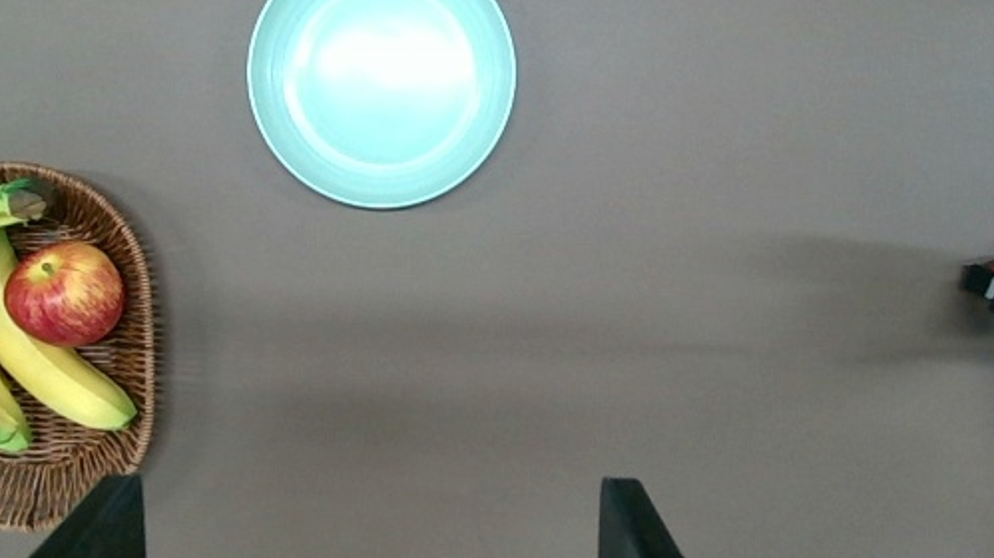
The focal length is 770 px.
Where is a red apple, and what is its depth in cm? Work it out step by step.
Position in the image: (64, 291)
Endpoints: (45, 247), (84, 343)
Size in the image = √((84 − 45)² + (343 − 247)²) = 104 px
Physical size ≈ 7.3 cm
Depth = focal length × physical size / size in the image = 770 × 7.3 / 104 = 54.0 cm
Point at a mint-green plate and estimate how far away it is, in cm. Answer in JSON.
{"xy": [383, 74], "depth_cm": 58.2}
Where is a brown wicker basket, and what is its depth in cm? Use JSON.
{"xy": [28, 491], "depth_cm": 59.4}
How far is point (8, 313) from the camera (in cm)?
54.1
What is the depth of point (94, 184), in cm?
59.5
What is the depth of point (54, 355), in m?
0.558
